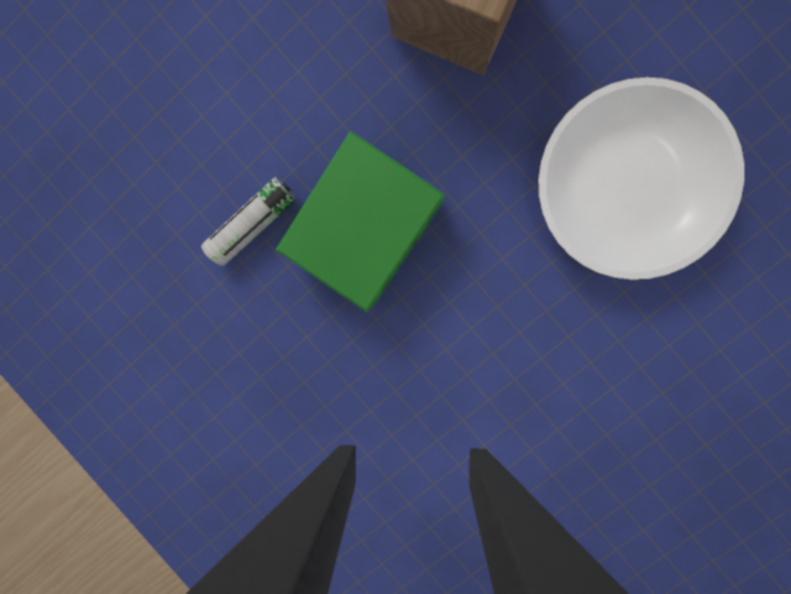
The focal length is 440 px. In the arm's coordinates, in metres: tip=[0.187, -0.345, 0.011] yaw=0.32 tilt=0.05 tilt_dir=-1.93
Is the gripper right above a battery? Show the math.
Battery: at (249, 222)
Going straight down, the gripper lands at: (416, 412)
Gap right in the picture ≈ -0.081 m
Gap up in the picture ≈ 0.095 m
Picture right, in the arm's axes = (cos(yaw), sin(yaw)) = (cos(0.32), sin(0.32)) = (0.949, 0.315)
Picture up, in the arm's axes = (-sin(yaw), cos(yaw)) = (-0.315, 0.949)
Move = gap right × picture right + gap up × picture up = -0.081 × (0.949, 0.315) + 0.095 × (-0.315, 0.949) = (-0.107, 0.065) m
New position = tip + move = (0.187, -0.345) + (-0.107, 0.065) = (0.080, -0.280) m
Distance to move = √((-0.107)² + 0.065²) = 0.125 m
Lined up (within 0.02 m)? 0.125 ≥ 0.02, so no
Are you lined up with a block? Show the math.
Block: at (360, 222)
Going straight down, the gripper lands at: (416, 412)
Gap right in the picture ≈ -0.025 m
Gap up in the picture ≈ 0.095 m
Picture right, in the arm's axes = (cos(yaw), sin(yaw)) = (cos(0.32), sin(0.32)) = (0.949, 0.315)
Picture up, in the arm's axes = (-sin(yaw), cos(yaw)) = (-0.315, 0.949)
Move = gap right × picture right + gap up × picture up = -0.025 × (0.949, 0.315) + 0.095 × (-0.315, 0.949) = (-0.054, 0.082) m
New position = tip + move = (0.187, -0.345) + (-0.054, 0.082) = (0.133, -0.263) m
Distance to move = √((-0.054)² + 0.082²) = 0.098 m
Lined up (within 0.02 m)? 0.098 ≥ 0.02, so no
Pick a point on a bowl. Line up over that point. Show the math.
Bowl: at (642, 178)
Going straight down, the gripper lands at: (416, 412)
Gap right in the picture ≈ 0.103 m
Gap up in the picture ≈ 0.117 m
Picture right, in the arm's axes = (cos(yaw), sin(yaw)) = (cos(0.32), sin(0.32)) = (0.949, 0.315)
Picture up, in the arm's axes = (-sin(yaw), cos(yaw)) = (-0.315, 0.949)
Move = gap right × picture right + gap up × picture up = 0.103 × (0.949, 0.315) + 0.117 × (-0.315, 0.949) = (0.061, 0.143) m
New position = tip + move = (0.187, -0.345) + (0.061, 0.143) = (0.248, -0.202) m
Distance to move = √(0.061² + 0.143²) = 0.155 m
Already lined up (within 0.02 m)? 0.155 ≥ 0.02, so no
